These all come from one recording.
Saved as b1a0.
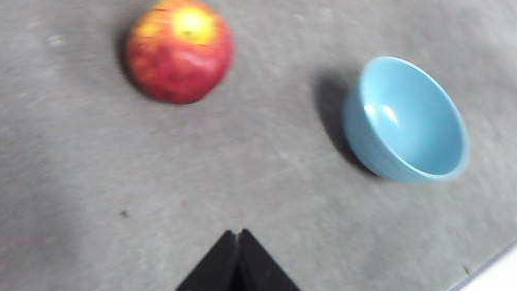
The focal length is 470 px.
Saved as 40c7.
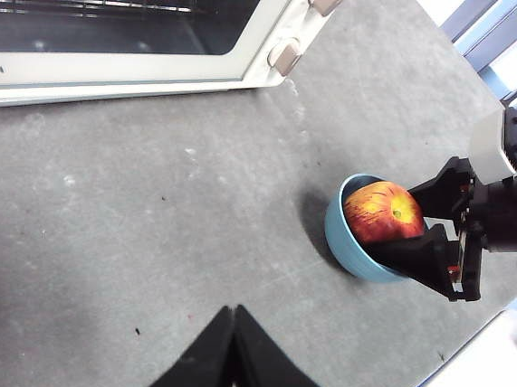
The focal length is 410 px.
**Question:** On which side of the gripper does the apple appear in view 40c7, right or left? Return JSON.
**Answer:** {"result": "right"}

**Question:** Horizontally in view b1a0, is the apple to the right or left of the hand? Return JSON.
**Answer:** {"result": "left"}

